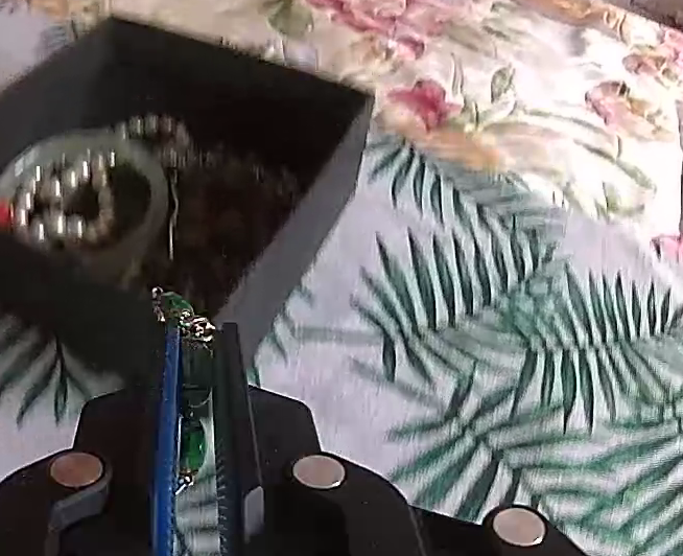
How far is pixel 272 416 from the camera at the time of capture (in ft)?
0.322

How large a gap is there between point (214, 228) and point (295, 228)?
5.2 centimetres

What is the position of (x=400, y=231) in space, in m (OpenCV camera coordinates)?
(0.025, -0.019, 0.272)

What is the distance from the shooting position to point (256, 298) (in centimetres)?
18.9

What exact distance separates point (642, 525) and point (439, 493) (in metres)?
0.079

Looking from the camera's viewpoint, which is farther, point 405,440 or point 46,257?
point 405,440

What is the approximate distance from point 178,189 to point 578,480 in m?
0.186

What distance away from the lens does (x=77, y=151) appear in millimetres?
245

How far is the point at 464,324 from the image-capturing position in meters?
0.247

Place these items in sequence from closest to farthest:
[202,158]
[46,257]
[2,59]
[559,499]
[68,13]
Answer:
[46,257] → [559,499] → [202,158] → [2,59] → [68,13]

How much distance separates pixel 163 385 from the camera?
3.92 inches

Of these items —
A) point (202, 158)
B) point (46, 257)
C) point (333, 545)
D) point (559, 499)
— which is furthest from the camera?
point (202, 158)

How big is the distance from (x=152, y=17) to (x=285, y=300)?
767 mm

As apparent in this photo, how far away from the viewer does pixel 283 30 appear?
2.896ft

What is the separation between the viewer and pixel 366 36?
913 mm

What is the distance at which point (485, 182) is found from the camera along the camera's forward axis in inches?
11.85

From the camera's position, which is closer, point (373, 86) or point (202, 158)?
point (202, 158)

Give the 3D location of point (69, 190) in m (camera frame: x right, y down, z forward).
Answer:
(-0.107, -0.034, 0.237)

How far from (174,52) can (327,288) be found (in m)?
0.118

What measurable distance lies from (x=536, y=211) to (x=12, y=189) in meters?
0.230

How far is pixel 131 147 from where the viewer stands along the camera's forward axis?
24.4 centimetres

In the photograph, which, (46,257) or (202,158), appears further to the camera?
(202,158)

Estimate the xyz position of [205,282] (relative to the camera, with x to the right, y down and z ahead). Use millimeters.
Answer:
(-48, 2, 223)
